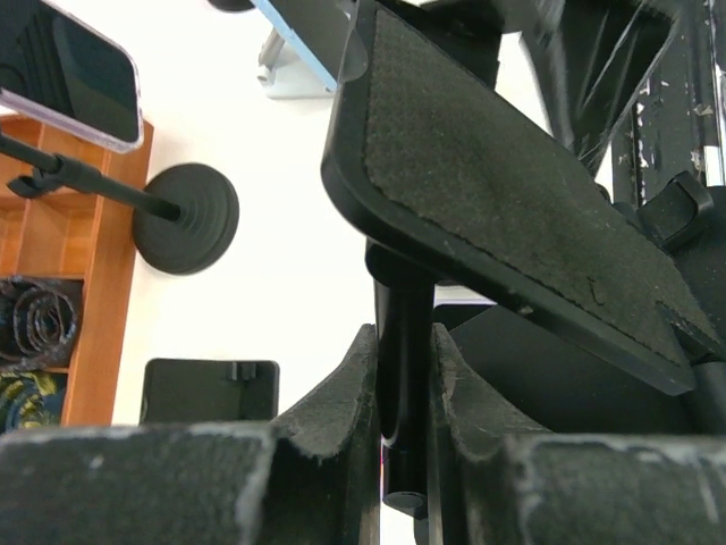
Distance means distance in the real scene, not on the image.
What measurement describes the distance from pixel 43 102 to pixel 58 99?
0.010m

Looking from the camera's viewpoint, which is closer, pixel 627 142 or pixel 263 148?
pixel 627 142

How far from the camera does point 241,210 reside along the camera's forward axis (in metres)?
0.487

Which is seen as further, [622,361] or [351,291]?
[351,291]

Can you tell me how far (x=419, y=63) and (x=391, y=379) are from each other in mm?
64

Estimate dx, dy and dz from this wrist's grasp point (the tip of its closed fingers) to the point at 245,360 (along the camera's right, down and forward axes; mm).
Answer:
(-113, 57, 284)

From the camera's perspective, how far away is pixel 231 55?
530 mm

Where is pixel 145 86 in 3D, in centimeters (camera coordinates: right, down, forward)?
(-23.5, -20.3, 55.9)

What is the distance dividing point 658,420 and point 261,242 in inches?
16.22

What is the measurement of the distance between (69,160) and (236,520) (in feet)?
1.335

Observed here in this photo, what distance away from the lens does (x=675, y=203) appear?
120 mm

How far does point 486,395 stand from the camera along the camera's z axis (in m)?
0.090

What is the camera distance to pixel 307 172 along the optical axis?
47.1 centimetres

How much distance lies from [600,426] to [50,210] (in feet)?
1.858

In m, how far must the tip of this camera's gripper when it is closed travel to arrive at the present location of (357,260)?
0.290

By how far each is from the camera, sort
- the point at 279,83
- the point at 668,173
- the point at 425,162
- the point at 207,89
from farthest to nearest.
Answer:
1. the point at 207,89
2. the point at 279,83
3. the point at 668,173
4. the point at 425,162

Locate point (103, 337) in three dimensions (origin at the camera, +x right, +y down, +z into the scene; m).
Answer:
(-0.237, 0.060, 0.476)

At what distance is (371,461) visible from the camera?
0.083 metres

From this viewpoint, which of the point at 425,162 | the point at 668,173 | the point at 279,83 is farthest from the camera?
the point at 279,83

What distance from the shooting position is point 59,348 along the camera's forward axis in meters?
0.442

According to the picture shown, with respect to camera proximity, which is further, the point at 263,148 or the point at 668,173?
the point at 263,148

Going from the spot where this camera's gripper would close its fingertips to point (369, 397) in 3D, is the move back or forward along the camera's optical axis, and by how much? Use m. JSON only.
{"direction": "back", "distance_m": 0.057}

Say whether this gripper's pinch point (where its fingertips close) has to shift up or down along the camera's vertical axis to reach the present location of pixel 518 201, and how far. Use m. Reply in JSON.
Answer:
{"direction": "up", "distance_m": 0.030}

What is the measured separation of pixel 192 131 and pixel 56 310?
0.703 ft

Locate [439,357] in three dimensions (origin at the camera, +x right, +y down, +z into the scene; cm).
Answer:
(1.8, 1.9, 11.2)

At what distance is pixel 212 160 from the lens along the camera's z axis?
510mm

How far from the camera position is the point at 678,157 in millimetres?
366
